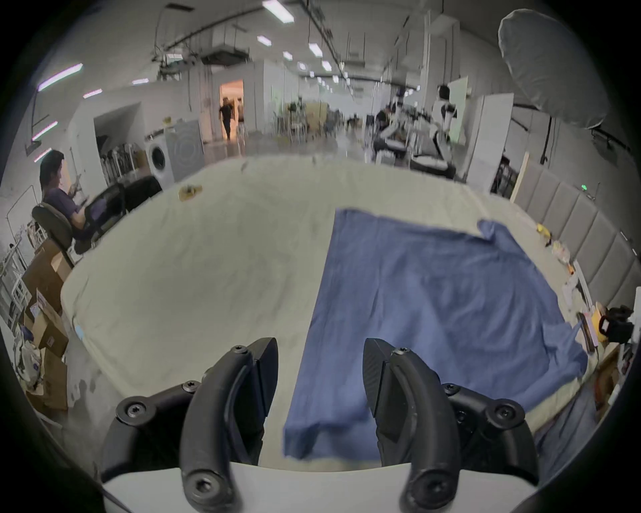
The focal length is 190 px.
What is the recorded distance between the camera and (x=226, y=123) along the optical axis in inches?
203.83

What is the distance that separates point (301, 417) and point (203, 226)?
17.21 inches

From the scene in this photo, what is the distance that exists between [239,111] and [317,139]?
3.232 meters

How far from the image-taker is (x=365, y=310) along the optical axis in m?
0.254

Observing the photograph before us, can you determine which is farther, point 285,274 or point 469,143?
point 469,143

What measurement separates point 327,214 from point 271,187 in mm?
250

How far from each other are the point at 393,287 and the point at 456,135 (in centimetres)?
401.5

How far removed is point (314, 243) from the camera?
36.3 centimetres

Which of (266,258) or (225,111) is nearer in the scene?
(266,258)

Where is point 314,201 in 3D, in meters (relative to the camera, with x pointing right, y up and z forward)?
(-0.017, 0.150, 0.500)

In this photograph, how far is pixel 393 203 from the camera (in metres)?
0.527

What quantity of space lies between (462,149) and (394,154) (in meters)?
1.538

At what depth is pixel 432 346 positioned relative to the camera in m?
0.207

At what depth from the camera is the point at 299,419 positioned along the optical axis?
14.7cm

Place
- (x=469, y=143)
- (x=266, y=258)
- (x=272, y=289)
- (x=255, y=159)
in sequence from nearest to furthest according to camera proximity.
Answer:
(x=272, y=289) → (x=266, y=258) → (x=255, y=159) → (x=469, y=143)

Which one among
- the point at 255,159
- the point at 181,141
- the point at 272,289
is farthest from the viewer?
the point at 181,141

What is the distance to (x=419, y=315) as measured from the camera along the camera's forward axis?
24.6cm

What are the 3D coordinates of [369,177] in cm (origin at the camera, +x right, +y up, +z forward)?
(19.9, 32.6, 71.4)

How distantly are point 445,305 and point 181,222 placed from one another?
62.3 cm

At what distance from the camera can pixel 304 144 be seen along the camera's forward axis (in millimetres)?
4284

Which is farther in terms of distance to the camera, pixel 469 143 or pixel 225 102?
pixel 225 102

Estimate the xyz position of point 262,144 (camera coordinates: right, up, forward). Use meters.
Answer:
(-1.573, 3.040, 4.392)

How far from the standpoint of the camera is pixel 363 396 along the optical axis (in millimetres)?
167
